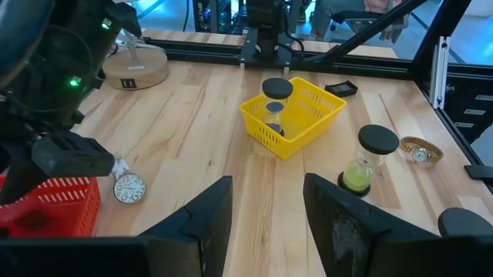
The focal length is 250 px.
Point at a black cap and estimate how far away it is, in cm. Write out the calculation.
Pixel: (276, 85)
Endpoints: (262, 88), (293, 88)
Apparent size = 293 - 262 = 31 px
Physical size ≈ 4.6 cm
Depth = focal length * physical size / apparent size = 250 * 4.6 / 31 = 37.1 cm
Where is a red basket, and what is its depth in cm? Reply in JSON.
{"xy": [67, 195], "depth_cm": 32.2}
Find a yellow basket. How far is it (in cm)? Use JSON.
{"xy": [313, 106], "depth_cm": 46.6}
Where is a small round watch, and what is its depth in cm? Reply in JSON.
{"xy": [424, 151], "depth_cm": 40.4}
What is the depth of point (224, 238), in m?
0.084
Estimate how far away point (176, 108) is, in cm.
48.9
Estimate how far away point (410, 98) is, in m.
0.538
